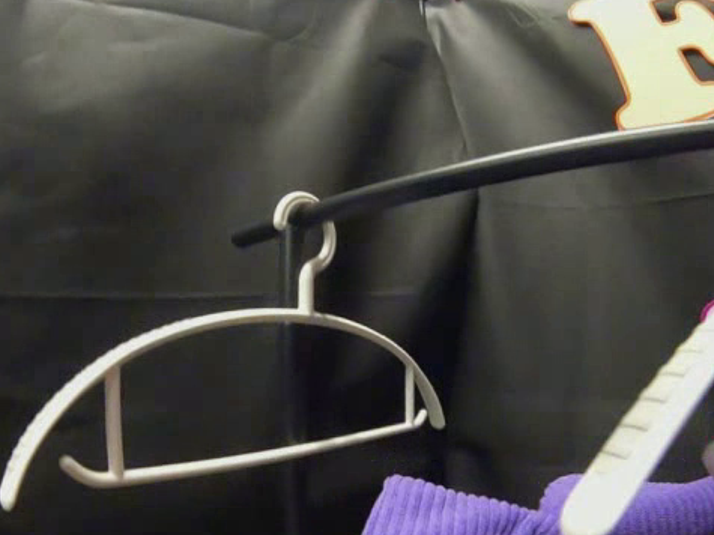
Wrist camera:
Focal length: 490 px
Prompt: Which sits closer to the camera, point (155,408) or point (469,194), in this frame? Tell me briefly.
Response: Of point (155,408) and point (469,194), the camera is closer to point (155,408).

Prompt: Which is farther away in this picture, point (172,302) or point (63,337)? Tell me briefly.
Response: Between point (172,302) and point (63,337), the object deeper in the scene is point (172,302).

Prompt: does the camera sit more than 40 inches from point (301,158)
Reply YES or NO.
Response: NO

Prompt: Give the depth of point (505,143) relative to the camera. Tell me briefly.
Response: Along the camera's viewing axis, point (505,143) is 26 inches out.

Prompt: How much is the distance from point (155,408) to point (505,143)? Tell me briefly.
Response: The straight-line distance between point (155,408) and point (505,143) is 23 inches.

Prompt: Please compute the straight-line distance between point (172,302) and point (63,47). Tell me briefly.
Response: The segment joining point (172,302) and point (63,47) has a length of 13 inches.

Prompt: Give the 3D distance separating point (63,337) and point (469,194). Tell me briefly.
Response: The direct distance between point (63,337) and point (469,194) works out to 21 inches.

